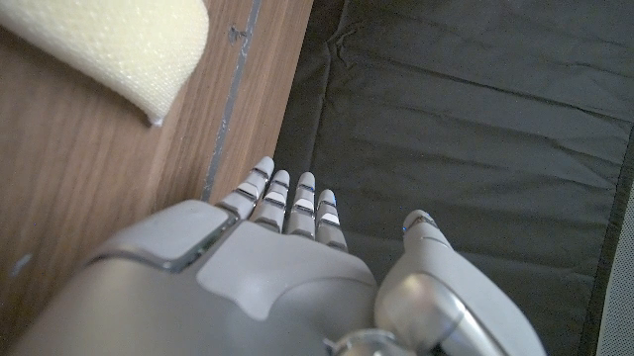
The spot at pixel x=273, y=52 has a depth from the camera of 13.1 inches.
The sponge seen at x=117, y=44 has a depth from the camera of 3.5 inches.
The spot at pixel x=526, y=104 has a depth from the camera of 18.7 inches.
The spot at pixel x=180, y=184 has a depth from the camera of 7.3 inches.
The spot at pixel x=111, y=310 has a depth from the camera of 1.7 inches.
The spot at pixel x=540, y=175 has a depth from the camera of 19.2 inches.
